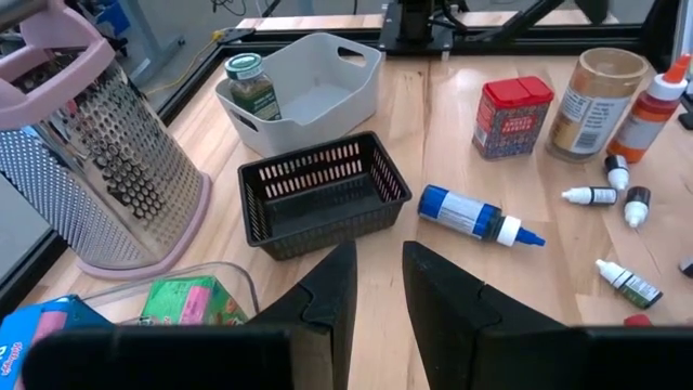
How far is it, along the gripper's heading, from the fingertips to the green-lidded jar? Tell me briefly.
Close to 352 millimetres.
How far must the arm move sideways so the gripper is aligned with the green-lidded jar? Answer in a sentence.
My estimate is 131 millimetres to the left.
Point the gripper at the green-lidded jar: going by the camera picture, up or down? Tell me briefly.
Looks like up.
